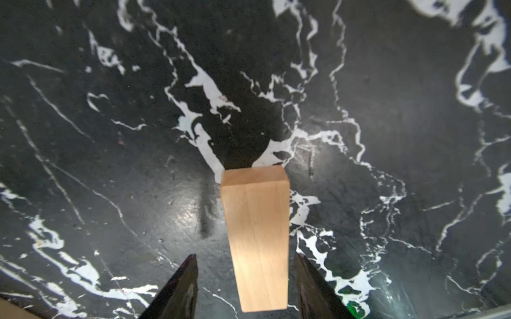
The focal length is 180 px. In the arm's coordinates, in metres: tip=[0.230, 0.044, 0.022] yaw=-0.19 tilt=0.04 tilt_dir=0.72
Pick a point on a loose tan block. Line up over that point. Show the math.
Loose tan block: at (257, 237)
Spot straight below the gripper: (249, 263)
Gap right in the image ≈ 0.003 m
Gap up in the image ≈ 0.019 m
Image right, in the arm's axes = (cos(yaw), sin(yaw)) = (cos(-0.19), sin(-0.19)) = (0.982, -0.189)
Image up, in the arm's axes = (-sin(yaw), cos(yaw)) = (0.189, 0.982)
Move = gap right · image right + gap up · image up = 0.003 · (0.982, -0.189) + 0.019 · (0.189, 0.982) = (0.007, 0.018) m
Goal = tip + move = (0.230, 0.044) + (0.007, 0.018) = (0.237, 0.062) m
Length of the move = √(0.007² + 0.018²) = 0.019 m
Lined up before the move (within 0.02 m)? 0.019 < 0.02, so yes
